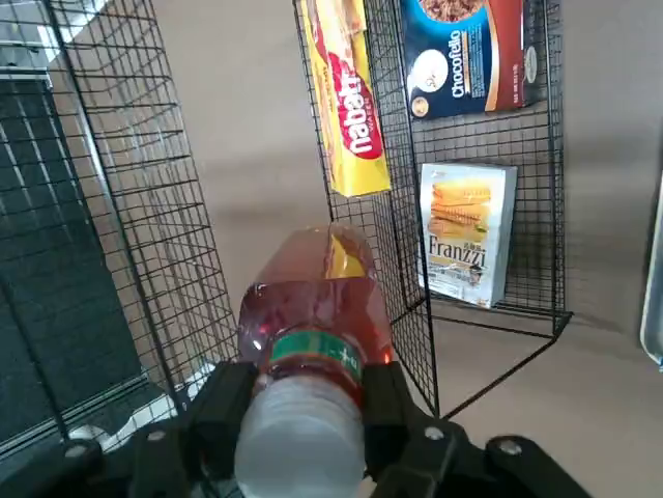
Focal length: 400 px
Toward which side of the frame must the Franzzi box seen at column 466, row 233 be moved to get to the long yellow packet seen at column 347, row 93? Select left or right.
(1) right (2) left
(2) left
Is the Franzzi box seen at column 466, row 233 less wide than 4 cm?
(1) No (2) Yes
(1) No
Moving the Chocotello box seen at column 466, row 53 horizontally to reach the long yellow packet seen at column 347, row 93: right or left?
(1) right (2) left
(2) left
With respect to the camera, is the Franzzi box seen at column 466, row 233 moved farther or closer when it's brought to the long yellow packet seen at column 347, row 93?
(1) closer (2) farther
(1) closer
